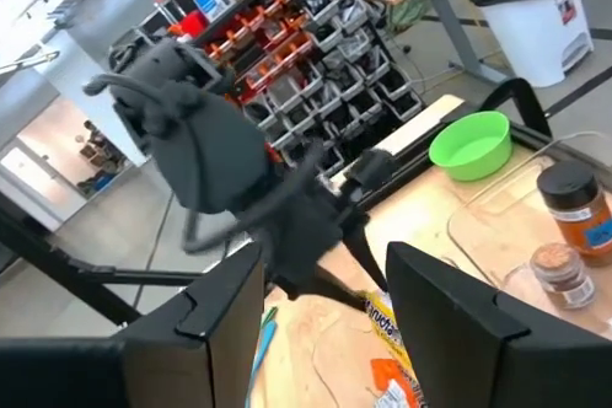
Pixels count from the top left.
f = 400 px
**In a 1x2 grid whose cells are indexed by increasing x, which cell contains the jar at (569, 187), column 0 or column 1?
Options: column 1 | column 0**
column 1

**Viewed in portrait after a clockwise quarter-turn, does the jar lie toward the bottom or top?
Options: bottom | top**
bottom

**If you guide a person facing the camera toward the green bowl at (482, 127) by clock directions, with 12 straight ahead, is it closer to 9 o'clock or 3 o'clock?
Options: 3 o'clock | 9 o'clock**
9 o'clock

